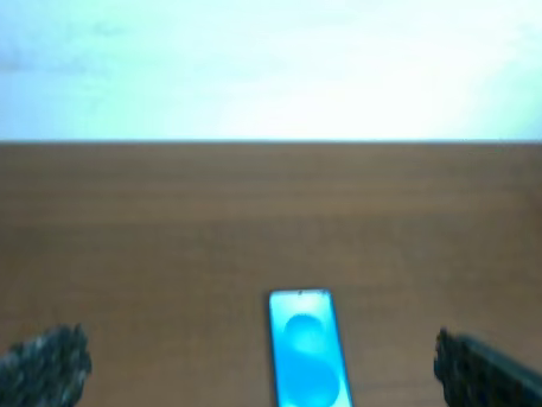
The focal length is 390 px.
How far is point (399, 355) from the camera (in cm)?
43.6
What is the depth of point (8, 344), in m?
0.39
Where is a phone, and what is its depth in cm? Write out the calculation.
Position in the image: (314, 404)
Opposite edges: (274, 362), (343, 356)
Span in pixels = √((343 - 274)² + (362 - 356)²) = 69 px
Actual span ≈ 7.5 cm
Distance = focal length · actual span / span in pixels = 390 · 7.5 / 69 = 42.4 cm
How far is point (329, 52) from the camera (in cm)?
50.5
